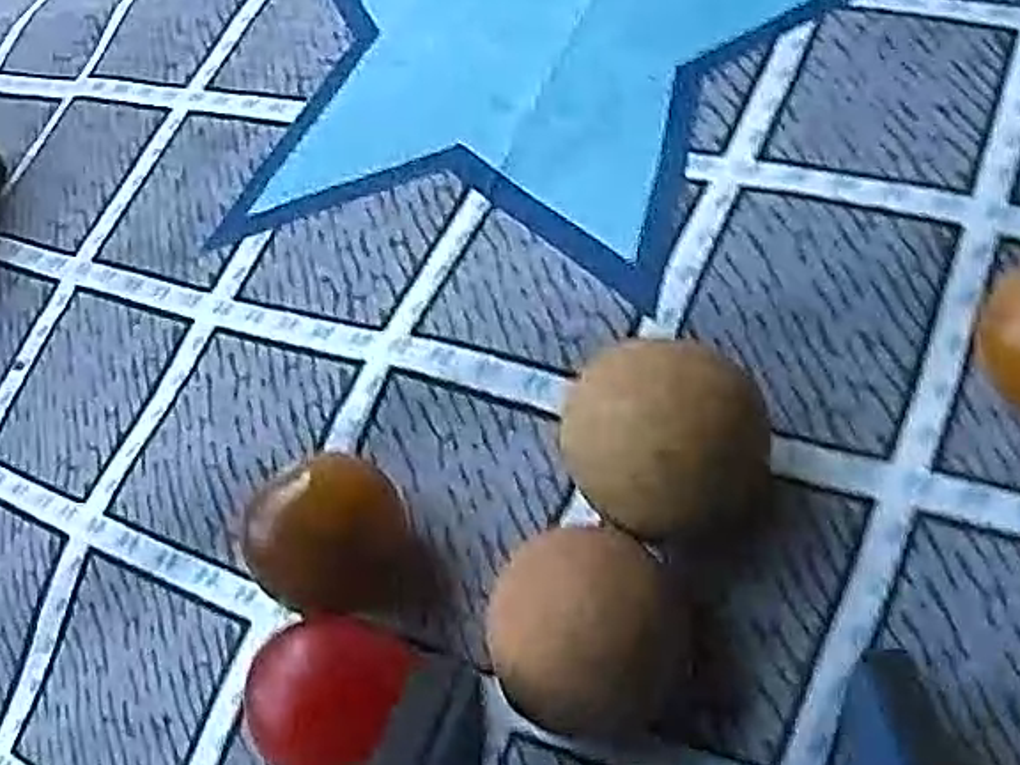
1. Would nudging the red tomato at x=326, y=686 leftward in the camera's view give it more room from the brown round fruit at x=661, y=429?
A. yes
B. no
A.
2. Putting the brown round fruit at x=661, y=429 into the spot the red tomato at x=326, y=686 currently occupies means moving it which way in the image, right or left?
A. right
B. left
B.
